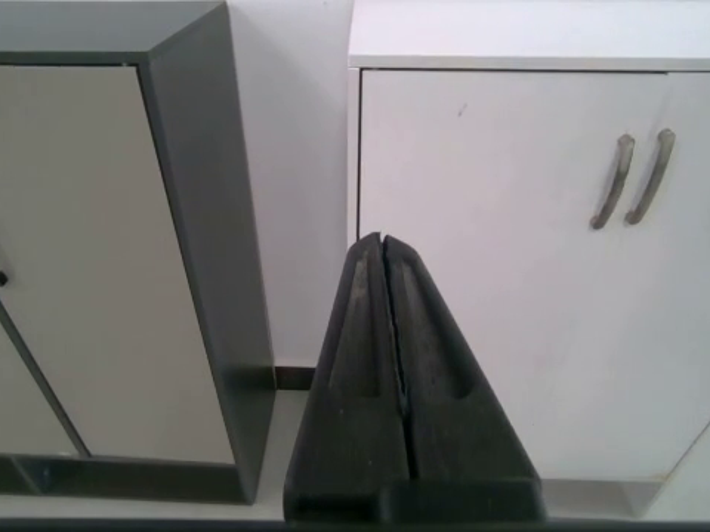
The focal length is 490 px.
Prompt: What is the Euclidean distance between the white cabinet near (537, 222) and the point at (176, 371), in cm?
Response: 47.6 cm

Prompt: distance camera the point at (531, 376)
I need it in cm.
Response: 62.3 cm

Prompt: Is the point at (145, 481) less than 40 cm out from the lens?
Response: no

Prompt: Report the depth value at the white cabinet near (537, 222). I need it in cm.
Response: 48.2 cm

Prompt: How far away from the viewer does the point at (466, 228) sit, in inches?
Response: 19.2 in

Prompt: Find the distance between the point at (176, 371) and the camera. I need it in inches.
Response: 25.2 in

